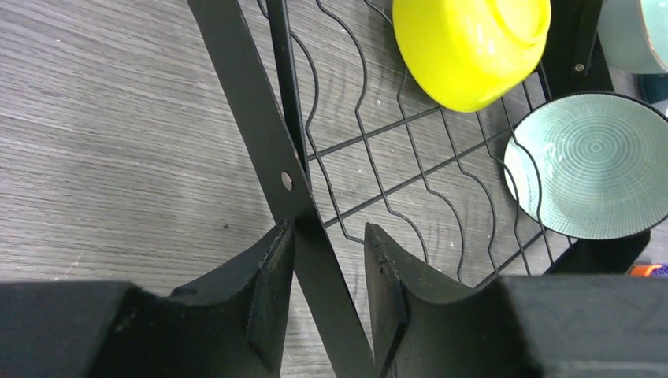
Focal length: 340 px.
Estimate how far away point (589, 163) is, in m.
0.27
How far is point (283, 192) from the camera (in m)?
0.15
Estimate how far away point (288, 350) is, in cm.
19.3
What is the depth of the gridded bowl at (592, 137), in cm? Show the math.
Physical span ≈ 10.9 cm
Opposite edges: (586, 93), (586, 238)
Span in pixels = 238 − 93 = 145 px
Depth = focal length × physical span ÷ span in pixels = 340 × 10.9 ÷ 145 = 25.6 cm
